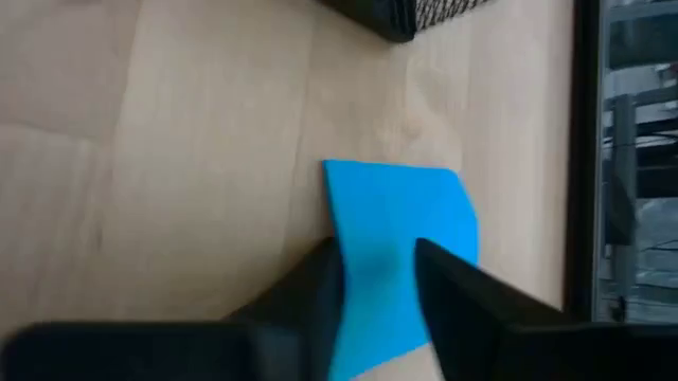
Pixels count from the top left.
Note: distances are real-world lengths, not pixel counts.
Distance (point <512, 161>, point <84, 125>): 218 millimeters
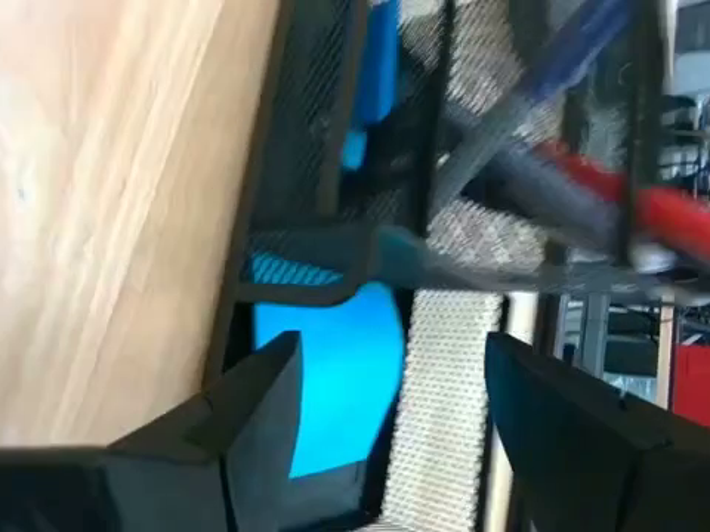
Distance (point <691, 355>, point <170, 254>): 2449 millimeters
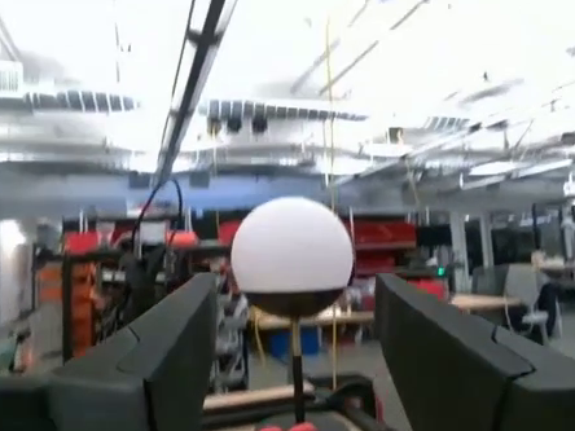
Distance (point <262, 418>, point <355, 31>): 3395 millimeters
